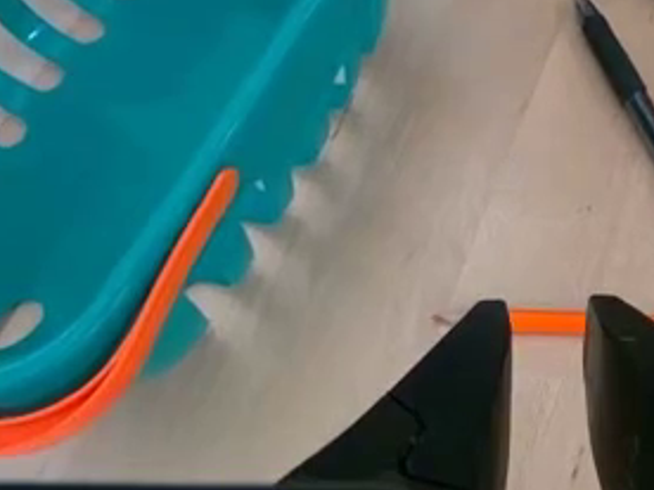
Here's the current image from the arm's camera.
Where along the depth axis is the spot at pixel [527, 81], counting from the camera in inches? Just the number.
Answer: 11.8
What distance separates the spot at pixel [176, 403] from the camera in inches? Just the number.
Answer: 10.8
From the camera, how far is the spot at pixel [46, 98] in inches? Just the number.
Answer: 12.7
